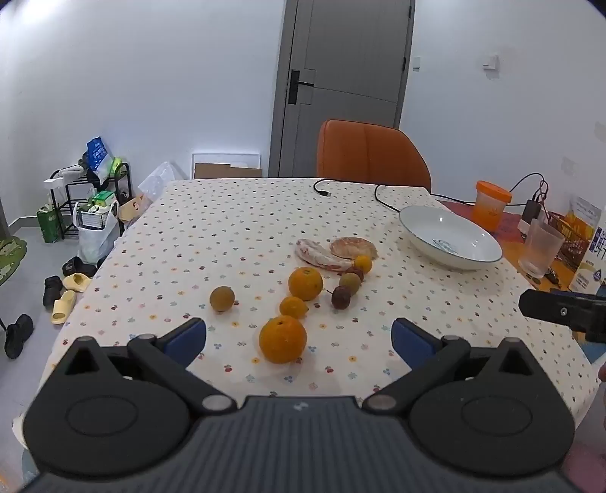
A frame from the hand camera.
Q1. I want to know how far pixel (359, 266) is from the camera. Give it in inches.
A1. 14.4 in from the camera.

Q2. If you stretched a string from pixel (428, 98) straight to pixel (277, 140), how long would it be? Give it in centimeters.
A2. Around 101.6 cm.

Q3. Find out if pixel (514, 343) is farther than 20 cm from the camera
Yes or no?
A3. no

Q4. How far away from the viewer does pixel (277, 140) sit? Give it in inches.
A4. It's 68.8 in away.

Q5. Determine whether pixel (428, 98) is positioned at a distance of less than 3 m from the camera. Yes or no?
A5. yes

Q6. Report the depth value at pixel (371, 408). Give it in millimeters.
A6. Pixel (371, 408) sits about 57 mm away.

